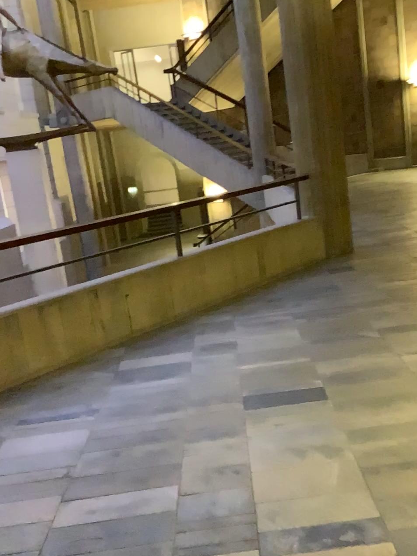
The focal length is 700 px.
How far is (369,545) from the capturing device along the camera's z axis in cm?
231

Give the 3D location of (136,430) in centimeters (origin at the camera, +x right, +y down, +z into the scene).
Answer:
(-36, 77, 355)

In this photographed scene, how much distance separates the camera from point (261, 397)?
375 centimetres

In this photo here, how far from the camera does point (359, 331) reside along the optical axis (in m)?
4.66

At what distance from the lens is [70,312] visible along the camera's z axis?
16.2ft

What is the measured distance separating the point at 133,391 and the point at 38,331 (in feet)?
3.13

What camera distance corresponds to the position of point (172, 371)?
14.5 feet

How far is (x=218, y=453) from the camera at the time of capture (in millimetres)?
3154

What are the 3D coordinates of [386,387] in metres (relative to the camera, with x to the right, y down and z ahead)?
(0.94, 0.58, 3.64)

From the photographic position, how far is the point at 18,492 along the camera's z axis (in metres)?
3.06

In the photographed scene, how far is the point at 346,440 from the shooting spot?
3100 millimetres

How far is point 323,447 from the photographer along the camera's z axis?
3068mm

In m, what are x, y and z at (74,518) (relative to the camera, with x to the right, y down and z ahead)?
(-0.53, 0.95, 2.77)
